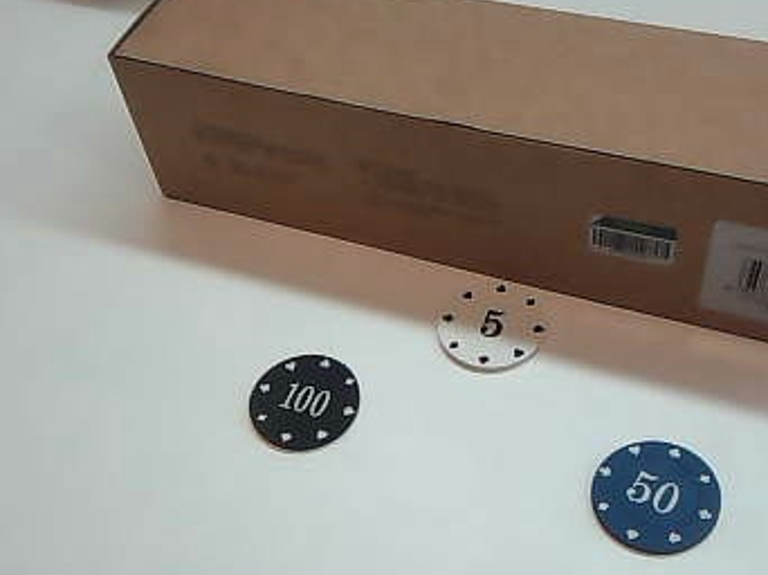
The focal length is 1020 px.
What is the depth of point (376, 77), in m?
0.341
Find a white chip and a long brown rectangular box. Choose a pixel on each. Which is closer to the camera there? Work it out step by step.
White chip: pixel (495, 329), depth ≈ 35.6 cm
Long brown rectangular box: pixel (558, 144), depth ≈ 31.3 cm
Depths: 31.3 < 35.6
Closer: long brown rectangular box
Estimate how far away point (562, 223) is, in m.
0.337
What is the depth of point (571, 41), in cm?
33.9
